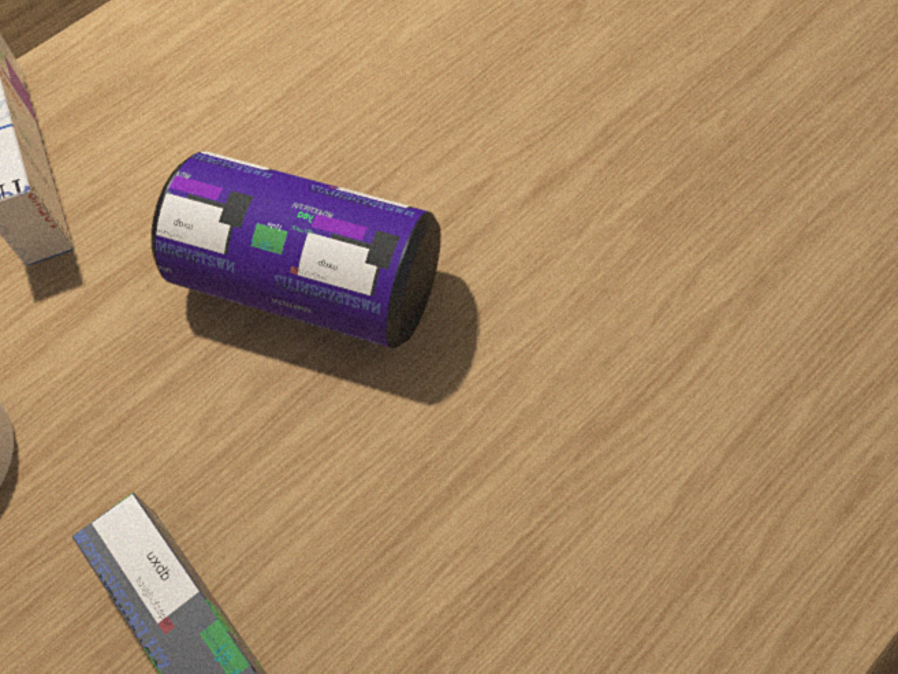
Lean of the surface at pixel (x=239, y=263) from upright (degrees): 39
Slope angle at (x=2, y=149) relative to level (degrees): 0
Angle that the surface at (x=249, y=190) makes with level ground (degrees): 9
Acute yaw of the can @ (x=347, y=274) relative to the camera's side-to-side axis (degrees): 18
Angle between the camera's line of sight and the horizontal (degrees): 64
